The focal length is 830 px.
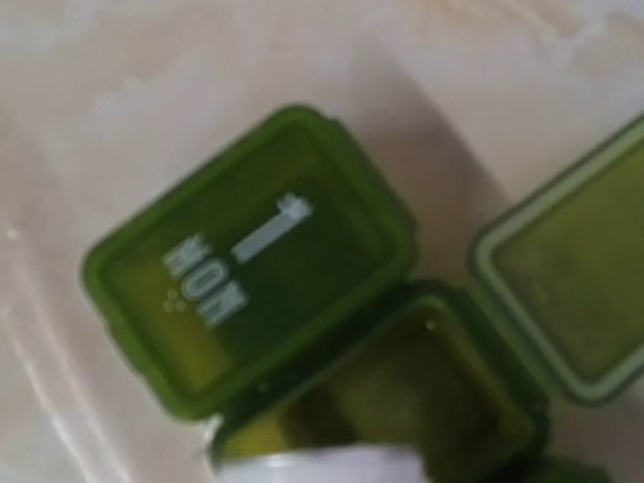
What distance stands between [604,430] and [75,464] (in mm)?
85

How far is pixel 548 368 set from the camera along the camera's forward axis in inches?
4.26

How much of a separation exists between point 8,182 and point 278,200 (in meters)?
0.06

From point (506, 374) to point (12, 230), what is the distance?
0.283 ft

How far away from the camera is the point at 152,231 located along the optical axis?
0.361ft

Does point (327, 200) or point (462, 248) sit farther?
point (462, 248)

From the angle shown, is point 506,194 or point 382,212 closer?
point 382,212

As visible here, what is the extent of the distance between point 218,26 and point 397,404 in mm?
70

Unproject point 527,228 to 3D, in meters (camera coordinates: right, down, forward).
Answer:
(0.028, -0.002, 0.112)

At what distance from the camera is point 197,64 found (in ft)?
0.46

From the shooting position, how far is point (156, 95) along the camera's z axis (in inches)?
5.49

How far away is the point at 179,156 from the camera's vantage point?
137mm

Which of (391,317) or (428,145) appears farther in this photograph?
(428,145)

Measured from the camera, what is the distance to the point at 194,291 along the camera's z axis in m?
0.11

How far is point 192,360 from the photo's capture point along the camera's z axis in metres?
0.11

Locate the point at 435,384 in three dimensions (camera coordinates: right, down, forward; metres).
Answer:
(0.017, 0.022, 0.124)

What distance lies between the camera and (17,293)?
137 mm

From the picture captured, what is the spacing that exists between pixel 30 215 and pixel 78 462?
0.04 metres

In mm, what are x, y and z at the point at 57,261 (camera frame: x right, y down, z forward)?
(-45, 3, 137)

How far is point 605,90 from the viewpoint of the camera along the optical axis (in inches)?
5.15
